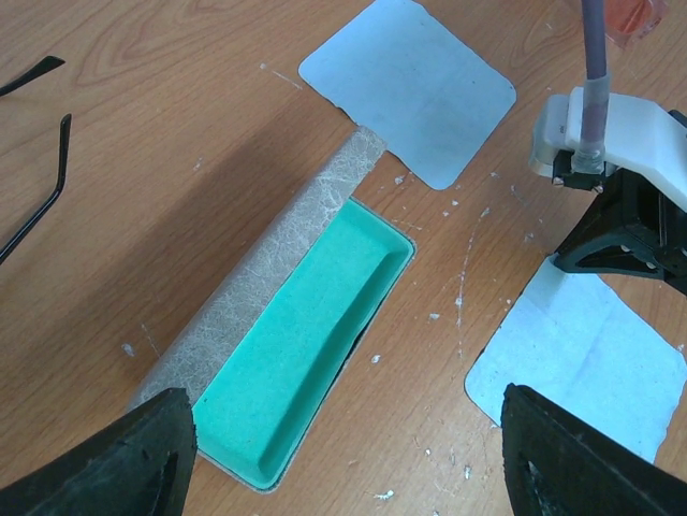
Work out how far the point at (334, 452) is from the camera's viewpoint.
About 228mm.
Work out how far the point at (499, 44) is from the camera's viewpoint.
About 364mm.
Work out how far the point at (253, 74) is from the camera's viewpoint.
About 290mm.
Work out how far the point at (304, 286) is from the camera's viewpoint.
About 251mm.
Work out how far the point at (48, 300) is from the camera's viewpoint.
About 215mm.
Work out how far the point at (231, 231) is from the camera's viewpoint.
About 252mm.
